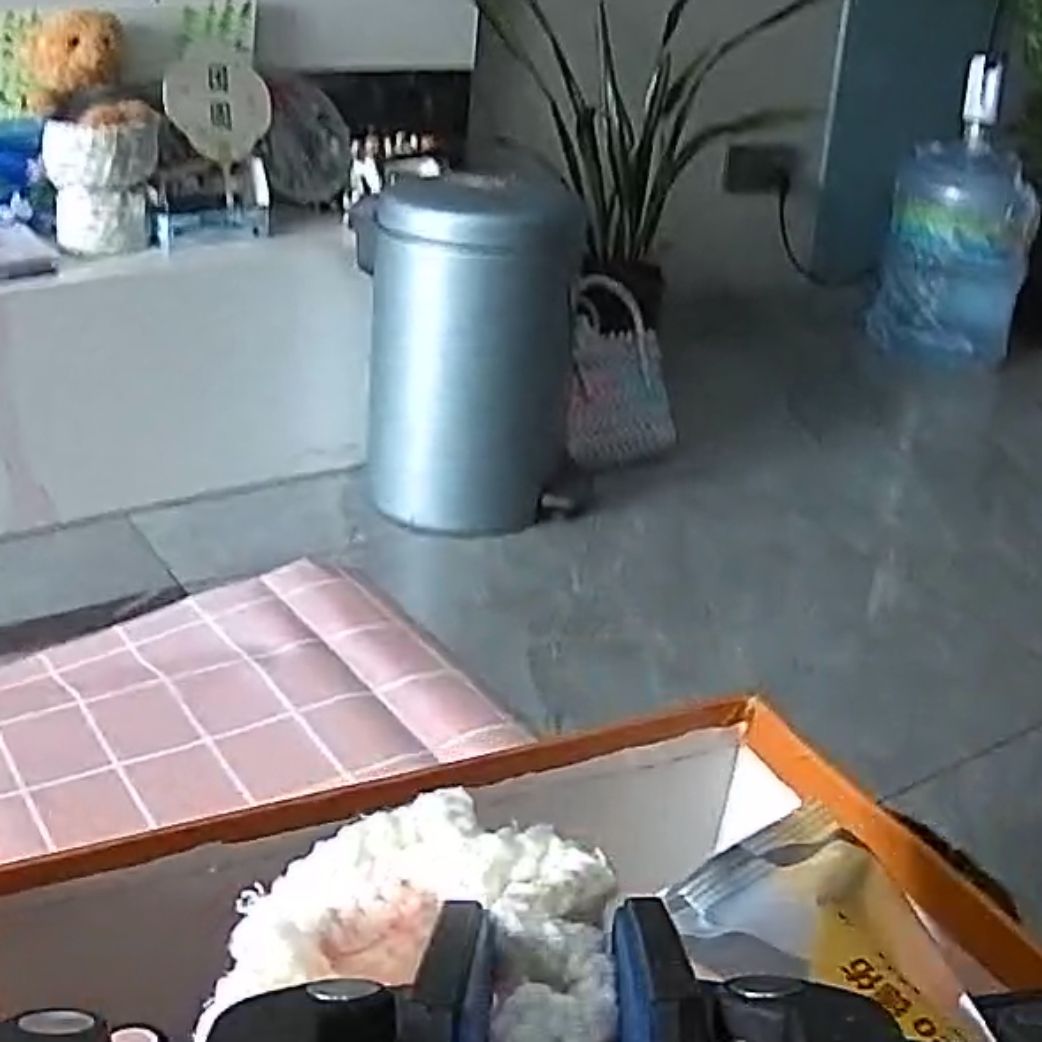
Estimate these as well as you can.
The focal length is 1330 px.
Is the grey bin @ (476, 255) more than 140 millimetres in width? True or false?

true

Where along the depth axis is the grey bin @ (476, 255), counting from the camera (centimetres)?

144.1 centimetres

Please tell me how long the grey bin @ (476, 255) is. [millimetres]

432 millimetres

